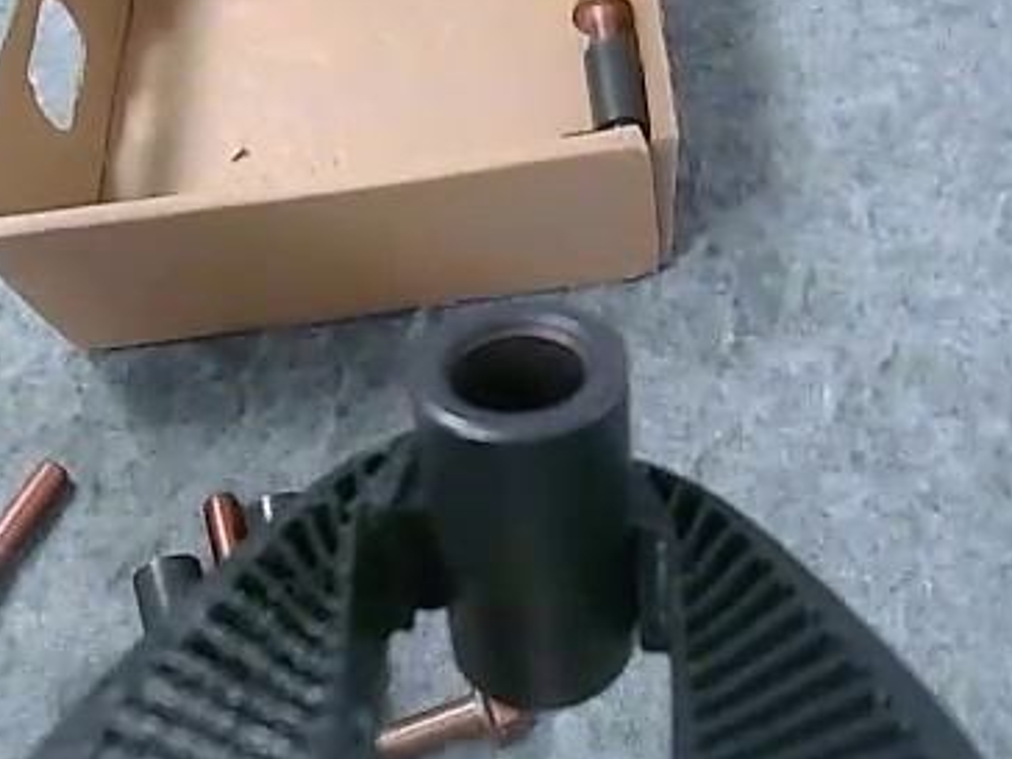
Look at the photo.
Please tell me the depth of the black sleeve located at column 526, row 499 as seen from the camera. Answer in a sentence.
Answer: The black sleeve located at column 526, row 499 is at a depth of 0.114 m.
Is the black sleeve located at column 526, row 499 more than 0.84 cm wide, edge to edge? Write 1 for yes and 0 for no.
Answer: 1
